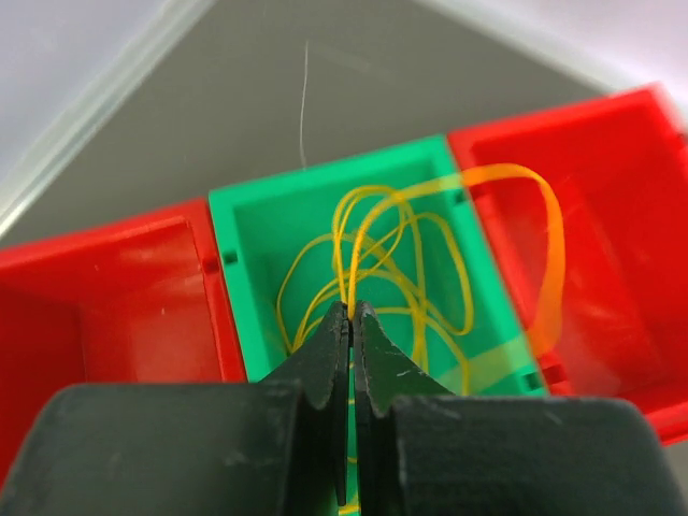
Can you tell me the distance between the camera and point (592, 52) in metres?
0.32

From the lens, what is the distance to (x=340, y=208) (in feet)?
0.71

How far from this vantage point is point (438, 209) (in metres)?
0.21

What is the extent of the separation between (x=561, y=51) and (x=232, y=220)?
287 millimetres

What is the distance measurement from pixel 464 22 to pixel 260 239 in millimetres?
240

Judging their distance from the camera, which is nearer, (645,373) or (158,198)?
(645,373)

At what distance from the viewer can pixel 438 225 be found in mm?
212

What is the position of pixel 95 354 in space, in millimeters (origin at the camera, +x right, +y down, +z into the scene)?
(-153, 57, 250)

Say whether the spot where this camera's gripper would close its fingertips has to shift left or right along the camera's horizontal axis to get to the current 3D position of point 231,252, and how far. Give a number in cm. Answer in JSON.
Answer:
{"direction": "left", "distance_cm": 5.3}

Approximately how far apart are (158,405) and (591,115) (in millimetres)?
241

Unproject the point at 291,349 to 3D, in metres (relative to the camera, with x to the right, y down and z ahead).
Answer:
(-0.033, 0.053, 0.243)

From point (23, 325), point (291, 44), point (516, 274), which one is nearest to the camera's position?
point (516, 274)

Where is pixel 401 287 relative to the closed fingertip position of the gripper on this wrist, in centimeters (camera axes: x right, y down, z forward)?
(3.0, -0.2, 10.4)

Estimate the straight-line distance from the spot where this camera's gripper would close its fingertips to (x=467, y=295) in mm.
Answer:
73

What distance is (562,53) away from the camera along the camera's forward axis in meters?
0.32

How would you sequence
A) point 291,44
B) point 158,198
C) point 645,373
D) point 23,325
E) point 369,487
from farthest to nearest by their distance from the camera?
point 291,44
point 158,198
point 645,373
point 23,325
point 369,487

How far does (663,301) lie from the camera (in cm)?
24.5

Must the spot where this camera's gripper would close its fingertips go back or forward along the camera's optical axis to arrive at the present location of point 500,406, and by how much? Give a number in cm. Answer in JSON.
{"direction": "back", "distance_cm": 11.6}

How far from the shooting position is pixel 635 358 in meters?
0.25

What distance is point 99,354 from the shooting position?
25.0 cm

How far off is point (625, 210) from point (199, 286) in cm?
26.6

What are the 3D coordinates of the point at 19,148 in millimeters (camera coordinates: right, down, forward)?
(-248, -83, 312)

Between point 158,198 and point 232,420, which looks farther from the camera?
point 158,198

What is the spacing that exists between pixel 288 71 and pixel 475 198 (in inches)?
7.56

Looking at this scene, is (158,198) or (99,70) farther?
(99,70)

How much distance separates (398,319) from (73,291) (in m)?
0.19

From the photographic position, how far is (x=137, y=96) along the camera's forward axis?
30.8cm
